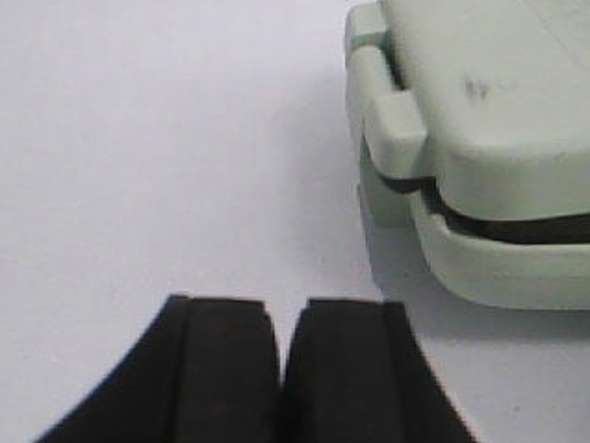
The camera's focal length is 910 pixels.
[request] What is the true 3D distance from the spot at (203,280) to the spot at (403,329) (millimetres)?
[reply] about 344 mm
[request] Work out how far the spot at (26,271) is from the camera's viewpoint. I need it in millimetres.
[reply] about 454 mm
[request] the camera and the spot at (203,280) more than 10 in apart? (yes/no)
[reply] yes
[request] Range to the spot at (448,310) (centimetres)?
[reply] about 42.3 cm
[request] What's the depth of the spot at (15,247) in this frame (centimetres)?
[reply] about 47.2 cm
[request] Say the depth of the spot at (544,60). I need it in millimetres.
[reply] about 402 mm
